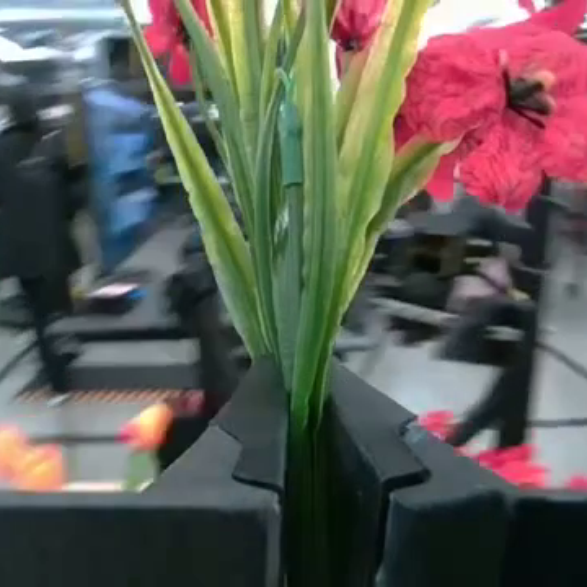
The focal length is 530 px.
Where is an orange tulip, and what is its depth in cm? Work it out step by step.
Pixel: (144, 431)
Edge pixels: (132, 445), (170, 407)
Apparent size = sqrt((170 - 132)^2 + (445 - 407)^2) = 54 px
Actual size ≈ 5.1 cm
Distance from the camera = focal length * actual size / apparent size = 530 * 5.1 / 54 = 50.1 cm
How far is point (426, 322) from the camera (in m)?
0.482
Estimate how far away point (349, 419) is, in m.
0.076
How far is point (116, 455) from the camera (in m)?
2.540
